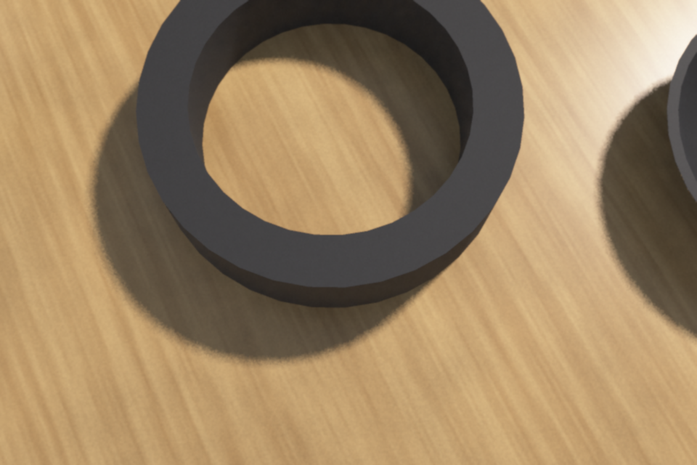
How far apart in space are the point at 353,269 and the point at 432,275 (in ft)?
0.098

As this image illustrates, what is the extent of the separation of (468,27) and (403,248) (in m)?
0.066

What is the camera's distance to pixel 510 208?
22.7 cm

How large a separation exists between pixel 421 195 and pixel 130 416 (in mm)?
100

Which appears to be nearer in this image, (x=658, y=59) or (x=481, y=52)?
(x=481, y=52)

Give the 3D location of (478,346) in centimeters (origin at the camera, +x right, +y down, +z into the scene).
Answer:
(3.5, 3.1, 21.5)

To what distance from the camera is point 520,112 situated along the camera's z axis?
209 mm

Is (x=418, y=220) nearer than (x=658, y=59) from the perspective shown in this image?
Yes

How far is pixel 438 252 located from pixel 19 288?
0.379ft

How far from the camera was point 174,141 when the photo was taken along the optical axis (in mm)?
206

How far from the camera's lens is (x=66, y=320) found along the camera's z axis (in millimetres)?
216

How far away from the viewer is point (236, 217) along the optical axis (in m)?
0.200

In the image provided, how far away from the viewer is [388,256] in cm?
19.7

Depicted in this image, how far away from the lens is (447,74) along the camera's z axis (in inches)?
9.13

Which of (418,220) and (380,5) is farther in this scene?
(380,5)

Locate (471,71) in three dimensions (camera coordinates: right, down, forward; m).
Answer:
(0.033, -0.043, 0.213)

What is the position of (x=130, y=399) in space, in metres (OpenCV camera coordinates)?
(-0.058, 0.044, 0.210)

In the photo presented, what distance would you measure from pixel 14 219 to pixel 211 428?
82 mm

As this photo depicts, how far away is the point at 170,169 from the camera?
8.02 inches

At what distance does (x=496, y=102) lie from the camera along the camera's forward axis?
0.690 feet

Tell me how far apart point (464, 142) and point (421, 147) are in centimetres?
1.5
